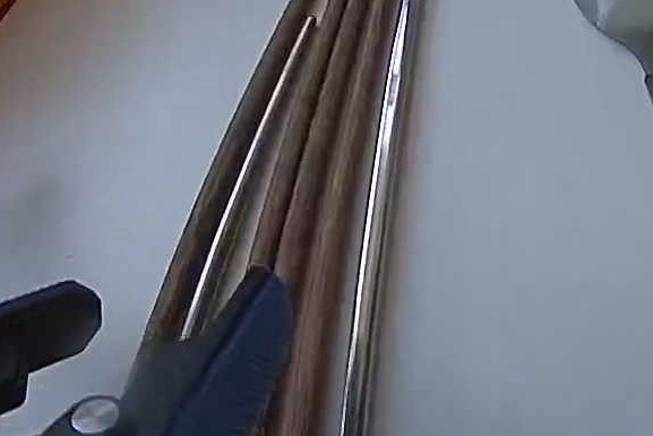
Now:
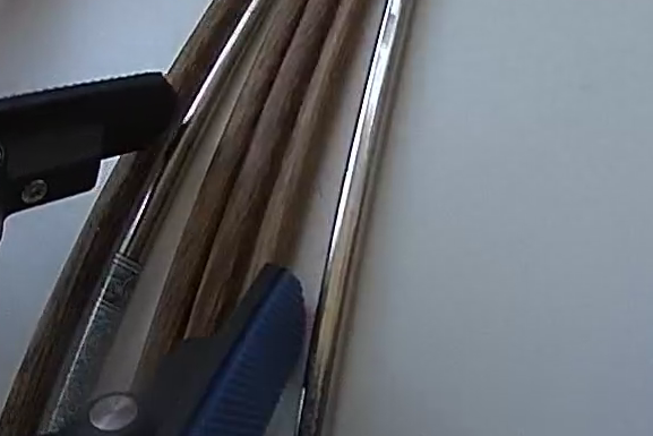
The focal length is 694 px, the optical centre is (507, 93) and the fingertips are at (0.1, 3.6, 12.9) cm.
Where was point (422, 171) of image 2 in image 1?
[425, 275]
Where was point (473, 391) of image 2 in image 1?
out of view
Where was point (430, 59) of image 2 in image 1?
[422, 176]
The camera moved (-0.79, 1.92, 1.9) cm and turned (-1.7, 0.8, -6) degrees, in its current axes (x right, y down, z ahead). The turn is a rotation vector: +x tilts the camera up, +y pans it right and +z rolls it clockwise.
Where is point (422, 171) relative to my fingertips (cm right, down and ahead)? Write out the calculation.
Same point in image 1: (425, 275)
Lens distortion: small
Without the rotation = (425, 275) rotated by (1.7, -0.8, 6) degrees = (398, 244)
Disparity in y = 244 - 171 = 73 px
Pixels from centre = 244 - 93 = 151 px
Depth = (focal length × move down - pixels from centre × move ahead) / disparity = (694 × 1.92 - 151 × 1.9) / 73 = (1332.48 - 286.9) / 73 = 1045.58 / 73 = 14.3 cm
Right of the camera = (x - centre x) × depth / focal length = (422 - 507) × 14.3 / 694 = -1.8 cm
Down from the camera = (y - centre y) × depth / focal length = (171 - 93) × 14.3 / 694 = 1.6 cm
From the fingertips = (right, down, depth) - fingertips = (-1.8, 1.6, 14.3) - (0.1, 3.6, 12.9) = (-1.9, -2.0, 1.4) cm
Between the fingers? no
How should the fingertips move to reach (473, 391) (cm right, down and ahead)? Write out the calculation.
Same point in image 1: out of view, so can't triangulate
Depth by eye ≈ 11.6 cm
Right of the camera ≈ -0.6 cm
Down from the camera ≈ 5.3 cm
From the fingertips = (right, down, depth) - fingertips = (-0.6, 5.3, 11.6) - (0.1, 3.6, 12.9) = (-0.7, 1.7, -1.3) cm
Between the fingers? maybe
